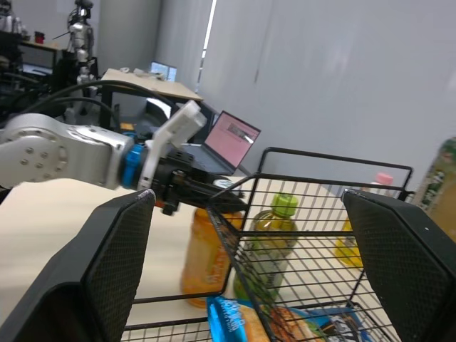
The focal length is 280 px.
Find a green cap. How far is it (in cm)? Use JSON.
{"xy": [283, 204], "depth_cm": 31.6}
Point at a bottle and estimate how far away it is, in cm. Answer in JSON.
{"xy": [268, 252], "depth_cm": 31.5}
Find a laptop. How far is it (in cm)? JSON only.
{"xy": [231, 137], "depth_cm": 113.8}
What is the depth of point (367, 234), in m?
0.09
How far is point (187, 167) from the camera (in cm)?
29.3
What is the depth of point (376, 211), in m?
0.08
